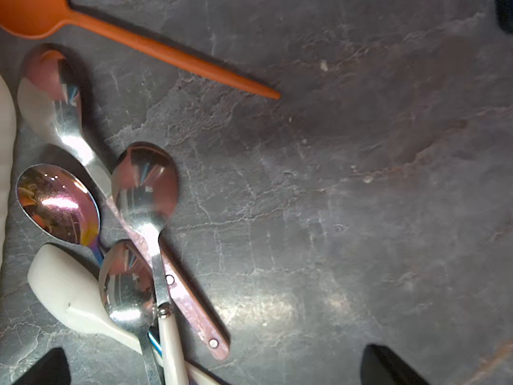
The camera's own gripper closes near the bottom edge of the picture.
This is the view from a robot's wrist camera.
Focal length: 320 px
I need to move sideways to line up with the big silver spoon @ column 143, row 178, and the move is 4.5 centimetres left.
Right now, the white-handled spoon @ column 65, row 285 is 15.0 centimetres from the gripper tips.
In this image, the depth of the big silver spoon @ column 143, row 178 is roughly 19.2 centimetres.
